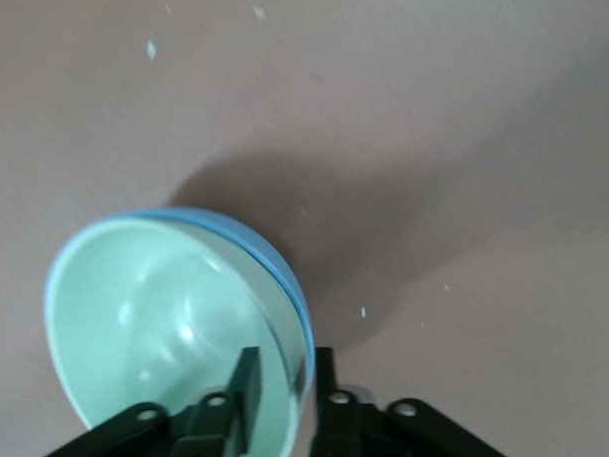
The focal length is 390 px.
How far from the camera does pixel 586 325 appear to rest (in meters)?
0.20

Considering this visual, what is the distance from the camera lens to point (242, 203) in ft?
0.68

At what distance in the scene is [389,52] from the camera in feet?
0.57

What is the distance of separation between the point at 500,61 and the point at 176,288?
0.19m

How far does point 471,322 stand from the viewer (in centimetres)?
20.9

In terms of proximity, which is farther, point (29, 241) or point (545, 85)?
point (29, 241)

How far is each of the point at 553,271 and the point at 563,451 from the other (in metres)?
0.12

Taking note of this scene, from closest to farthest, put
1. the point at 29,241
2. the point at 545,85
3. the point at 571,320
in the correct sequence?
the point at 545,85
the point at 571,320
the point at 29,241

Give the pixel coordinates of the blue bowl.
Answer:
[282, 258]

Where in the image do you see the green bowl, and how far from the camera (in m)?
(161, 306), 0.202 m

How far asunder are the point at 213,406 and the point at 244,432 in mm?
20

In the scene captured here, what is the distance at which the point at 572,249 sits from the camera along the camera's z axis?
0.620 feet

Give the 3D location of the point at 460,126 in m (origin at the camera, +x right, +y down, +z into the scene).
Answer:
(0.074, -0.048, 0.180)

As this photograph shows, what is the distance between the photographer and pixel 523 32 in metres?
0.16

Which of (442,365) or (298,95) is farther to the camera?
(442,365)

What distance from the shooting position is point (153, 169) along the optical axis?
0.682 ft

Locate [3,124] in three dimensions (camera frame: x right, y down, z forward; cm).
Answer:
(-16.6, -5.8, 21.5)

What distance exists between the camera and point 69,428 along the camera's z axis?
277 millimetres

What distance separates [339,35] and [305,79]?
0.081ft
